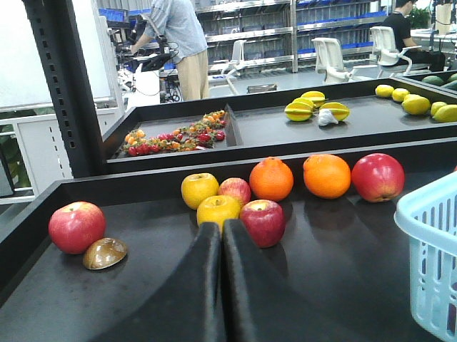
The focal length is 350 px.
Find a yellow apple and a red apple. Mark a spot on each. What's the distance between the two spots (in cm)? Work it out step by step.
Yellow apple: at (218, 208), depth ≈ 62.9 cm
Red apple: at (263, 221), depth ≈ 58.6 cm
Difference across the image ≈ 7.8 cm
Depth difference = 62.9 - 58.6 = 4.3 cm
Total distance = √(difference across the image² + depth difference²) = √(7.8² + 4.3²) = 8.9 cm
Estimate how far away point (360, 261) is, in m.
0.55
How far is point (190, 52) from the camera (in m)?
3.23
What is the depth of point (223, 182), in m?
0.75
